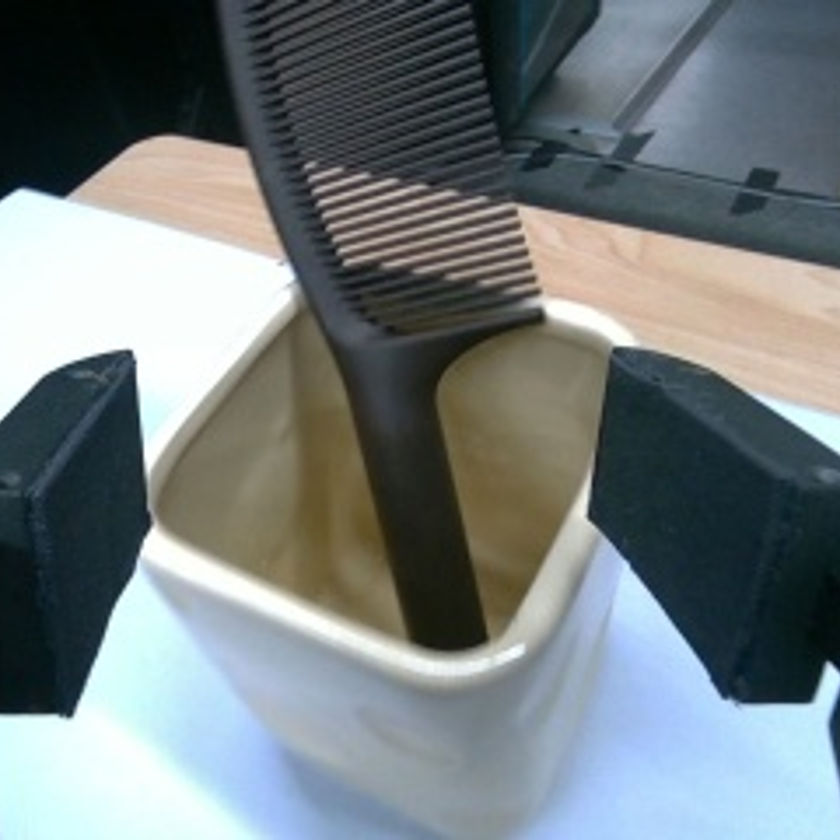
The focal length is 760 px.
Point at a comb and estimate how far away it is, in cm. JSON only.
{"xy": [358, 71], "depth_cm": 15.0}
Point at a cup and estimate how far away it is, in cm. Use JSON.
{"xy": [435, 726], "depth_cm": 12.2}
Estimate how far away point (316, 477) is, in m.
0.203
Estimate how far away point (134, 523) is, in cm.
10.1
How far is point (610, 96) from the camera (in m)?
1.643
